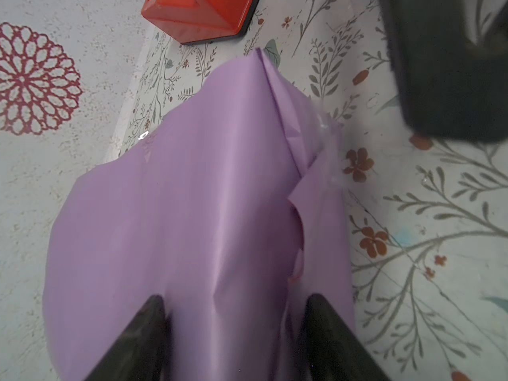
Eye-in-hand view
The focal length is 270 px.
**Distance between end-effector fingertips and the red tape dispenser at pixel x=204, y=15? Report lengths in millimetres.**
247 millimetres

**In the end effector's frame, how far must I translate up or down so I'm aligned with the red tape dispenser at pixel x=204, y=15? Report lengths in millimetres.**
86 millimetres up

